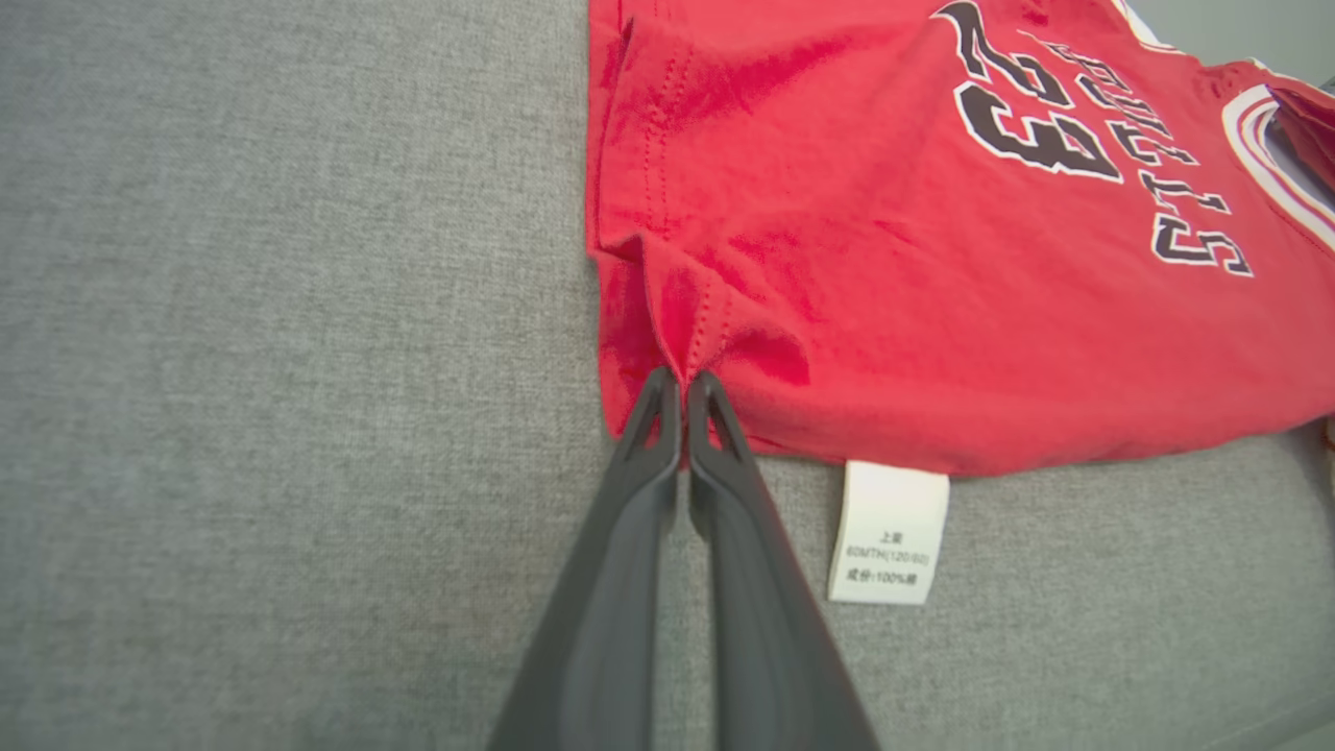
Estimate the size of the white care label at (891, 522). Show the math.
Physical size ≈ 3.2 cm
Edges: (879, 603), (900, 468)
Size in pixels = √((900 − 879)² + (603 − 468)²) = 137 px
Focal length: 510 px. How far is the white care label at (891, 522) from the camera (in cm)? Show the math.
Depth = focal length × physical size ÷ size in pixels = 510 × 3.2 ÷ 137 = 11.9 cm
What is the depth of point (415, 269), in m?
0.11
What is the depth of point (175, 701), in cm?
7.6
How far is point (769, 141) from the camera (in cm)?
15.5
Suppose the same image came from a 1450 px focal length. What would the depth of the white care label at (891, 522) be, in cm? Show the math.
Depth = focal length × physical size ÷ size in pixels = 1450 × 3.2 ÷ 137 = 33.9 cm
